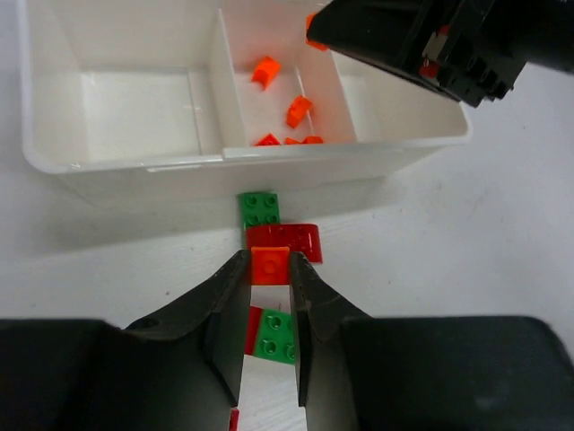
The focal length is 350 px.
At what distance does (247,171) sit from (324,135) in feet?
0.346

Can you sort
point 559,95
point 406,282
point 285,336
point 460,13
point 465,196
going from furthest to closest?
point 559,95, point 465,196, point 406,282, point 285,336, point 460,13

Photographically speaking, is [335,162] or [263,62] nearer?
[335,162]

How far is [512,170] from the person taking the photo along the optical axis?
0.416 metres

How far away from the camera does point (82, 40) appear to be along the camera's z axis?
0.851ft

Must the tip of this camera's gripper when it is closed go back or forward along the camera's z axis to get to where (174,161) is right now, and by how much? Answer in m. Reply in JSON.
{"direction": "forward", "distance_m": 0.045}

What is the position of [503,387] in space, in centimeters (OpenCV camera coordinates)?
(1.8, 1.4, 3.0)

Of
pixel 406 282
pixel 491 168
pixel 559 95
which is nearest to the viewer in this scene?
pixel 406 282

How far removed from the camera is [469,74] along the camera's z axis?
149mm

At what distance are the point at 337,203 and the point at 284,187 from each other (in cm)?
5.7

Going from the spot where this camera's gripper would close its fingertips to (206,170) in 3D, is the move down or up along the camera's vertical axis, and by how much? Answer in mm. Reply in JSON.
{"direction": "up", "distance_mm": 47}

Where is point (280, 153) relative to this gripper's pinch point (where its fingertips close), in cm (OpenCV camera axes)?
(0.1, -5.7, 6.4)

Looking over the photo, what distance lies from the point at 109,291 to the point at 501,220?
394mm

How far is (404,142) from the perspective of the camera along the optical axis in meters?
0.249

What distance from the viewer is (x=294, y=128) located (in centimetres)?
32.7

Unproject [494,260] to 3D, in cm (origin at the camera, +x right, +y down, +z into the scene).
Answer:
(21.8, 4.3, 36.9)

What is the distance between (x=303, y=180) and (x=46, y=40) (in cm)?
19.3

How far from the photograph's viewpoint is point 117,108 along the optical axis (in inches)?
11.14

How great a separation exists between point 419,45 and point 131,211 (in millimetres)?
224

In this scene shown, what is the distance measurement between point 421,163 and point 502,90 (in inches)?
7.98

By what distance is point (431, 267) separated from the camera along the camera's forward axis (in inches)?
13.43

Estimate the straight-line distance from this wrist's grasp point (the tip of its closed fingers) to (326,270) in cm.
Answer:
16.3

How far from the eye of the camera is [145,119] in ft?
0.943

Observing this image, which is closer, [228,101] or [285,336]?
[285,336]

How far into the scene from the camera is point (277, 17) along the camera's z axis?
0.282 m

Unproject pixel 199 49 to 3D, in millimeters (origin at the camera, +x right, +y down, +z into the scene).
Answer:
(-76, -145, 296)

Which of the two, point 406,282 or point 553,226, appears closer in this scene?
point 406,282
